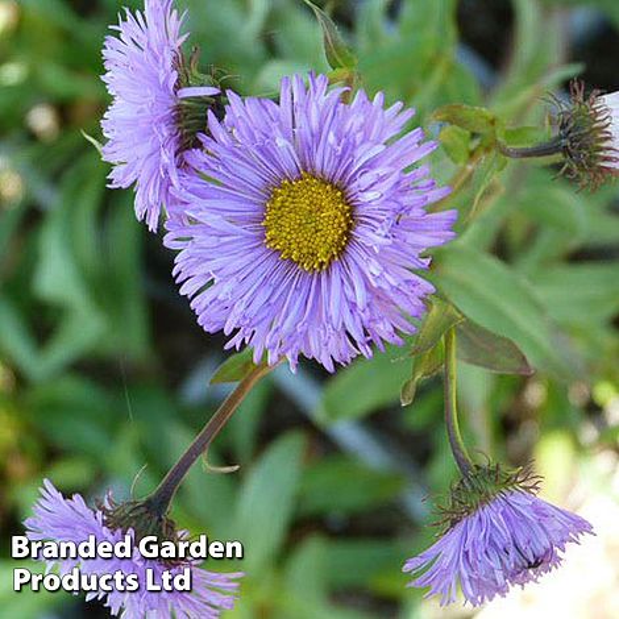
The width of the flower stem at pixel (x=203, y=441) is 0.2 centimeters.
Width-wise, the purple daisy flower at pixel (x=308, y=225) comes in at 4.2 centimeters.
To fit around the yellow disc floret at pixel (x=308, y=221), the fingers should spread 1.4 centimeters.
